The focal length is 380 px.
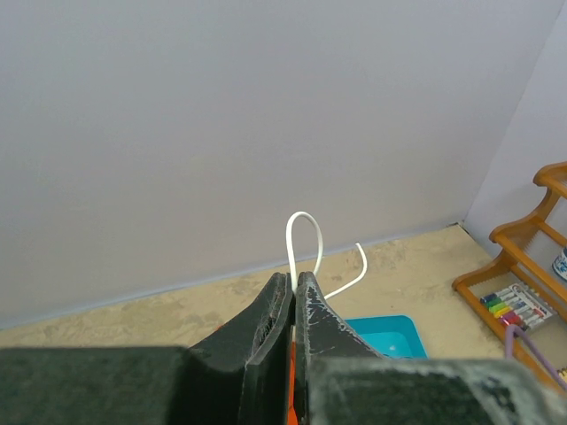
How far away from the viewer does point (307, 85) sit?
0.617 m

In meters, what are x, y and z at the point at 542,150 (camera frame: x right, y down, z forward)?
(0.562, -0.134, 0.777)

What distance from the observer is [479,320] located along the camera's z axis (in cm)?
75.5

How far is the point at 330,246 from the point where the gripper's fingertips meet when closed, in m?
0.749

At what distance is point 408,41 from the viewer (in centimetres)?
62.5

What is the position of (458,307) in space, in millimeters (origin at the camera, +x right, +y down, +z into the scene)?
(374, 203, 781)

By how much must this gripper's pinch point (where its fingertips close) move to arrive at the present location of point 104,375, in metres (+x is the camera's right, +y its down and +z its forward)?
(-0.020, -0.013, -0.115)

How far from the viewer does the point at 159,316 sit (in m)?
0.738

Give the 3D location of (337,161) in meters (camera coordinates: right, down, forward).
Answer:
(0.106, -0.099, 0.737)

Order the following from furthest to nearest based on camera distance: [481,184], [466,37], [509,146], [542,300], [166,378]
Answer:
[481,184] > [509,146] > [542,300] > [466,37] > [166,378]

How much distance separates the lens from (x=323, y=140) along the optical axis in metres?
0.694

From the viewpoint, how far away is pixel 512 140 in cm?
84.2

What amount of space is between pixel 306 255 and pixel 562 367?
548mm

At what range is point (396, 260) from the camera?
0.880 m

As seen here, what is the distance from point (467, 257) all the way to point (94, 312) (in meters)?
0.827

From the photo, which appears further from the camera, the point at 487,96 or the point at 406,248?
the point at 406,248

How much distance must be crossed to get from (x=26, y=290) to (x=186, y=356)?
0.790m

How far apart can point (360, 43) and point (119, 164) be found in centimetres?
42.1

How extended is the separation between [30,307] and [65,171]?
295 millimetres

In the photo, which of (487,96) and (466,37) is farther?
(487,96)

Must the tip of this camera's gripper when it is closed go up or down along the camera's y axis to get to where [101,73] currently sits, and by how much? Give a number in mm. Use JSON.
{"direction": "up", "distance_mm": 207}

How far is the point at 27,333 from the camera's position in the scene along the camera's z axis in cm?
70.1

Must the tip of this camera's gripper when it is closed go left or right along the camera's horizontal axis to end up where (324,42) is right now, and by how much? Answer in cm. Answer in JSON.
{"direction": "right", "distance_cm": 5.9}

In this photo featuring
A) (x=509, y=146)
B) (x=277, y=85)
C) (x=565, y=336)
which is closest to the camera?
(x=277, y=85)

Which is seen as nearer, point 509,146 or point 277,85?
point 277,85

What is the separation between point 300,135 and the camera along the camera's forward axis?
67.4 centimetres

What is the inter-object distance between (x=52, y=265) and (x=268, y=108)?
0.450 metres
